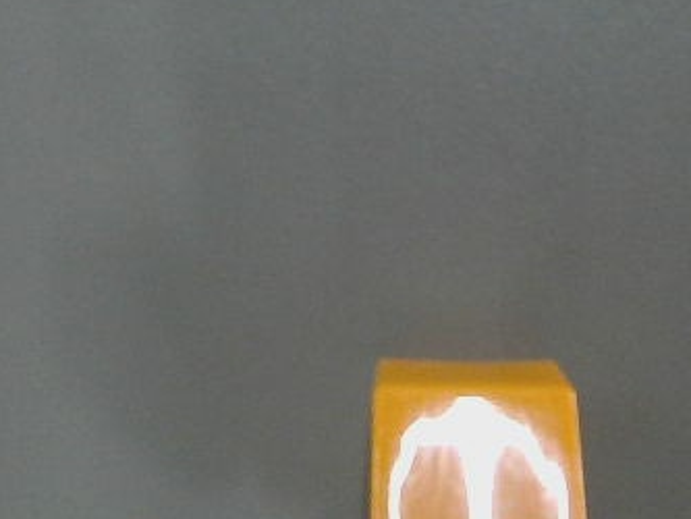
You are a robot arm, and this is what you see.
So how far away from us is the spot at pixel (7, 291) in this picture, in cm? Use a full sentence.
From the lens, the spot at pixel (7, 291) is about 19.6 cm away.
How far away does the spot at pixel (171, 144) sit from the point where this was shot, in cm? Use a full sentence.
From the lens, the spot at pixel (171, 144) is about 18.7 cm away.
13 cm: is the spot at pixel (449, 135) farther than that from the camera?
Yes
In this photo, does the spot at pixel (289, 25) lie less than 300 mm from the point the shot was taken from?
Yes
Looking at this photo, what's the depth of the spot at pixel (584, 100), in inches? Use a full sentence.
The distance between the lens and the spot at pixel (584, 100) is 6.9 in.
